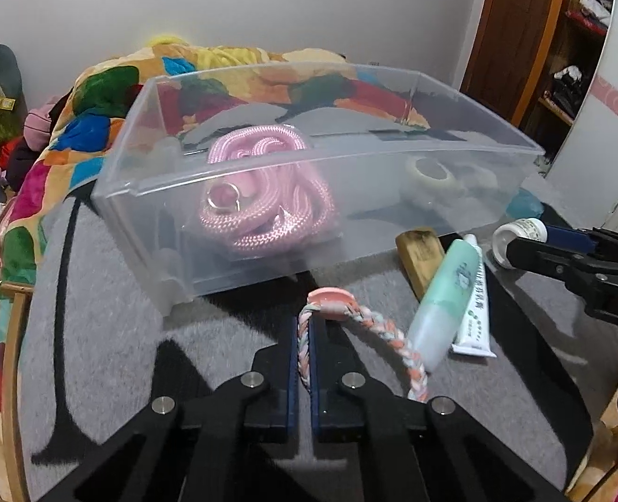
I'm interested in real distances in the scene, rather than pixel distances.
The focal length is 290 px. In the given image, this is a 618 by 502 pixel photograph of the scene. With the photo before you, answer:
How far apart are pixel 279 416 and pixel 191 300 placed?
3.47 inches

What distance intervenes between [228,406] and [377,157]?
101mm

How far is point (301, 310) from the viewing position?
139 millimetres

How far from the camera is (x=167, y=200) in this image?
0.087 m

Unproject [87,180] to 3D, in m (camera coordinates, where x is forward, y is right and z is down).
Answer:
(0.207, -0.210, -0.067)

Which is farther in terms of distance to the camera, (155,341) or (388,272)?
(388,272)

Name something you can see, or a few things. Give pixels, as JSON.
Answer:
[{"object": "braided cord", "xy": [305, 346]}]

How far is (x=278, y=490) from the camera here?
8.2 centimetres

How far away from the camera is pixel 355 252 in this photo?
0.157 m

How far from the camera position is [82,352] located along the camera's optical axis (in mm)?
106

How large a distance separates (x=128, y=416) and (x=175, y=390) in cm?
2.7

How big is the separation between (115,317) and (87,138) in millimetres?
496

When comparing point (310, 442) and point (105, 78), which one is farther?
point (105, 78)

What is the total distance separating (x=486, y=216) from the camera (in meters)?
0.185

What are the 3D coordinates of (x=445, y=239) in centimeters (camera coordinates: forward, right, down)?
(17.9, 9.2, -0.8)

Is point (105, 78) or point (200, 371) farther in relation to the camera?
point (105, 78)

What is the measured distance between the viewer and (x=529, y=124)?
1.046m

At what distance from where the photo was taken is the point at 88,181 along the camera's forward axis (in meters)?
0.202
